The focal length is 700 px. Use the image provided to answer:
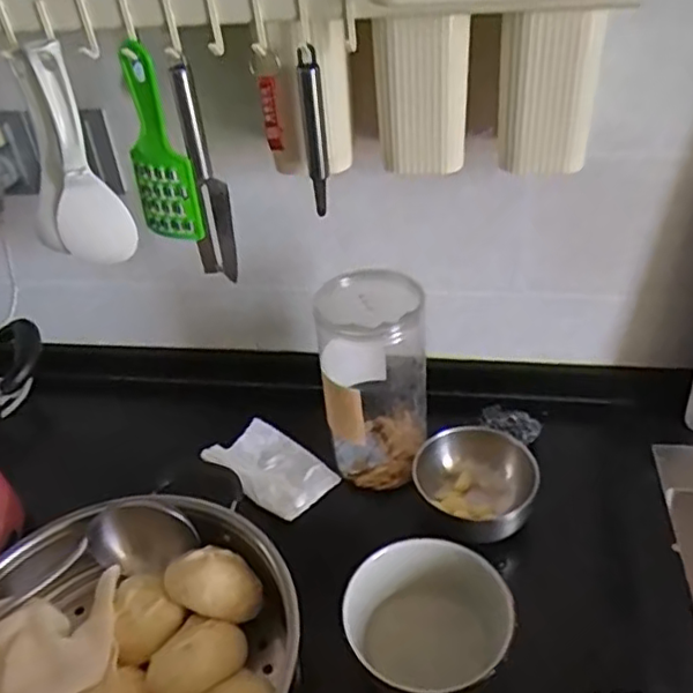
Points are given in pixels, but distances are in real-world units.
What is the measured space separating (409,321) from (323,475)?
0.210m

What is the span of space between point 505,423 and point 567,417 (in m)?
0.100

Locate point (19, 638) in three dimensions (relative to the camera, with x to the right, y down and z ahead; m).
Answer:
(-0.239, 0.213, 0.511)

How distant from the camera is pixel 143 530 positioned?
23.64 inches

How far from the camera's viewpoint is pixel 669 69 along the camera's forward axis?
0.578 m

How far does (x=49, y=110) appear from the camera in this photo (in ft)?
2.076

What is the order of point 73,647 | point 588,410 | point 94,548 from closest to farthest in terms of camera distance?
point 73,647, point 94,548, point 588,410

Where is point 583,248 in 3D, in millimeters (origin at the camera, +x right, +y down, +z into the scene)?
(232, -95, 684)

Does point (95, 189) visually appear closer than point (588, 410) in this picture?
Yes

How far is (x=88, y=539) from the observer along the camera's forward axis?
589mm

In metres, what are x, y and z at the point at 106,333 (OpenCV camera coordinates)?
(-0.296, -0.016, 0.865)

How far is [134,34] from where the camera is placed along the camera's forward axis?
564 millimetres

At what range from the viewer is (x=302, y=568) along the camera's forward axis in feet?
2.151

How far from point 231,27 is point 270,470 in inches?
16.53

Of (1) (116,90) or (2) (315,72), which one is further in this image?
(1) (116,90)

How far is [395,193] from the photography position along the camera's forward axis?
0.631 meters

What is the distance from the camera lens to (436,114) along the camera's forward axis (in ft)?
1.868

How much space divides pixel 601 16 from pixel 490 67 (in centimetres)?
9.1

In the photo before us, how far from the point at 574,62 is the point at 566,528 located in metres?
0.474

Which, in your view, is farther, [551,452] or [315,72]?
[551,452]

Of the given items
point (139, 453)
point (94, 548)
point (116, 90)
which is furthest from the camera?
point (139, 453)

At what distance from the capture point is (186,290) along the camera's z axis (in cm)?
79.6

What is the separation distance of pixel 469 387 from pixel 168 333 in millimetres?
365
